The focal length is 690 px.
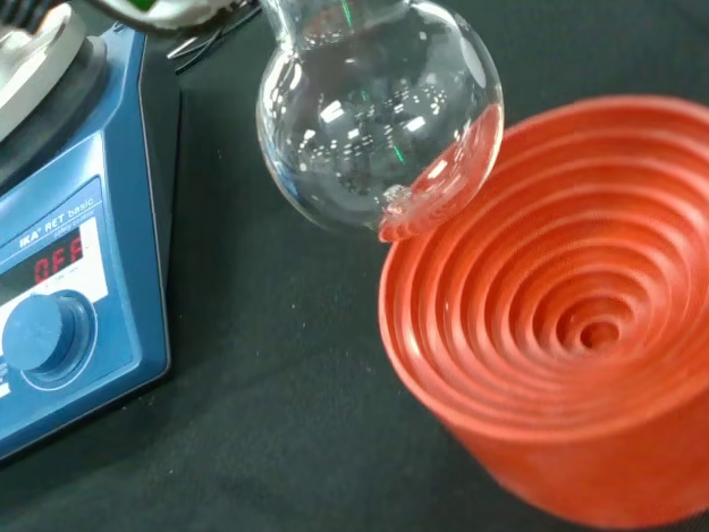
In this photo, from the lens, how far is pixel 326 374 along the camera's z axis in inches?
9.56

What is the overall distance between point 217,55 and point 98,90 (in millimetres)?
127

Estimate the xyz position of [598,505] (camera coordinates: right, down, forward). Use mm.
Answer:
(55, 54, 157)

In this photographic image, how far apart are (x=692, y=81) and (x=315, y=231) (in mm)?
153

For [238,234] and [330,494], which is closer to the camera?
[330,494]

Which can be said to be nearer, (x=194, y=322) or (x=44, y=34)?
(x=194, y=322)

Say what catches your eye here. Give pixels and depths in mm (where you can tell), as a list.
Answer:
- clear round-bottom flask [377, 120]
- red ribbed stand [572, 370]: 167 mm

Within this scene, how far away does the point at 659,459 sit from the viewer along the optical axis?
14.0 centimetres

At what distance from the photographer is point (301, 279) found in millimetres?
282

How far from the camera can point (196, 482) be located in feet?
0.796

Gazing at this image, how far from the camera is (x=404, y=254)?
0.190 metres

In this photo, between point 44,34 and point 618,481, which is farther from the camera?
point 44,34

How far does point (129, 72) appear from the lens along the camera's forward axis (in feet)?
1.228

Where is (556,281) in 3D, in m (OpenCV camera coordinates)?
(0.055, 0.004, 0.189)

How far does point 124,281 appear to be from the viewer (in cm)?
27.7

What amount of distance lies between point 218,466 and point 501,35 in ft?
0.725

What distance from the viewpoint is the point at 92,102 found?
357mm

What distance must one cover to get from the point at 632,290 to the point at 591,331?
1.5 centimetres
